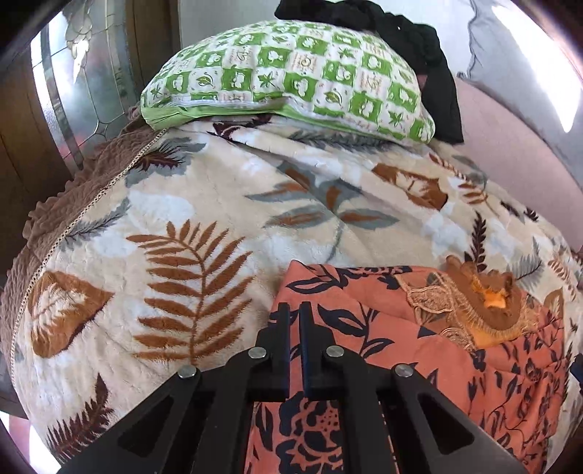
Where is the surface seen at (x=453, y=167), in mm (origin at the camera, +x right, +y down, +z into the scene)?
(322, -164, 334)

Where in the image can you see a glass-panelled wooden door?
[73, 80]

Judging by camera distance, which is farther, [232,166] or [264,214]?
[232,166]

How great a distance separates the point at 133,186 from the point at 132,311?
0.641ft

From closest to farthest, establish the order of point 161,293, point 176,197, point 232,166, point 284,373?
point 284,373 < point 161,293 < point 176,197 < point 232,166

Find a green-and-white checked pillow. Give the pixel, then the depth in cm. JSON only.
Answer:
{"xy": [292, 80], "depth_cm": 24.6}

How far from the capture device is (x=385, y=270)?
0.630 feet

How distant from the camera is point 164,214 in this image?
0.756 feet

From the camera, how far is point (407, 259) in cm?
21.8

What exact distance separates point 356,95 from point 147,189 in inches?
12.54

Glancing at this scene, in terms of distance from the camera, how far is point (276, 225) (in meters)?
0.223

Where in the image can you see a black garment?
[430, 66]

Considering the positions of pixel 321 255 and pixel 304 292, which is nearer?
pixel 304 292

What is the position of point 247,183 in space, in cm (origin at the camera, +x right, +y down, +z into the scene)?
(-5.2, -8.1, 25.9)

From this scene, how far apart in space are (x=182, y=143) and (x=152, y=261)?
0.228 meters

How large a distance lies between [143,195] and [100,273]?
0.400 feet

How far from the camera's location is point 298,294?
0.521 feet

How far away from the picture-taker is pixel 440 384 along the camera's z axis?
0.113 m

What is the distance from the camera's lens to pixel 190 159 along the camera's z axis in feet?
0.942

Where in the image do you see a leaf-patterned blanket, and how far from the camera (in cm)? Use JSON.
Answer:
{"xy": [204, 219], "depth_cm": 22.7}

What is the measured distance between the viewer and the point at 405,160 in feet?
1.070
